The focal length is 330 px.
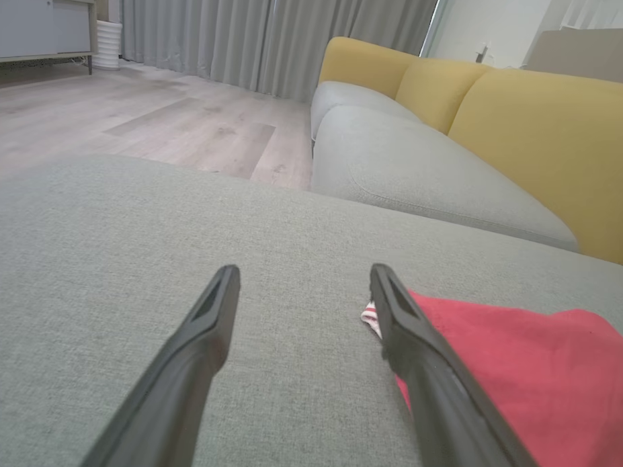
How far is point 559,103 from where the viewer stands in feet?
3.160

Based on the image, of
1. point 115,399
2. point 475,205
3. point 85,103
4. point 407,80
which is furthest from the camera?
point 407,80

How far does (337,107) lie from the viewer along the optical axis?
1552 millimetres

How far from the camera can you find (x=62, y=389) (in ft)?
0.537

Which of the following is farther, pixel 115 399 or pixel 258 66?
pixel 258 66

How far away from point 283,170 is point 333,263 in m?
1.379

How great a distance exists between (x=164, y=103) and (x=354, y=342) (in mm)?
2459

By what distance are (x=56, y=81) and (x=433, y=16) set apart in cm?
325.0

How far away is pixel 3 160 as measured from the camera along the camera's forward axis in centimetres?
108.5

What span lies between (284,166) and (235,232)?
139.5 cm

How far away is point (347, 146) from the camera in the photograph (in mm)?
933

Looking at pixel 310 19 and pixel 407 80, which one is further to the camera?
pixel 310 19

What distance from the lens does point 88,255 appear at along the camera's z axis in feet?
0.817

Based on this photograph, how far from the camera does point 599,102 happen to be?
2.760ft

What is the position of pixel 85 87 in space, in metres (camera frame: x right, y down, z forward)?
(-1.504, -0.977, 2.135)

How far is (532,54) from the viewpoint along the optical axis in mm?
1628

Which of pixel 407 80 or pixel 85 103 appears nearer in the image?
pixel 85 103

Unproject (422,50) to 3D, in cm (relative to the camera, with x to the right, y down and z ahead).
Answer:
(110.6, -183.4, 334.2)

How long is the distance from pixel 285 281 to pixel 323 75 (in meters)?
2.846

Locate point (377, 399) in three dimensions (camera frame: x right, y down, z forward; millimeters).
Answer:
(41, 104, 201)

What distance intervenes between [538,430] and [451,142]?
1.257 meters

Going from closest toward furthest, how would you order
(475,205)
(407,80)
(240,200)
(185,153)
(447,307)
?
(447,307)
(240,200)
(475,205)
(185,153)
(407,80)

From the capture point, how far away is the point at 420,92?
2.126m
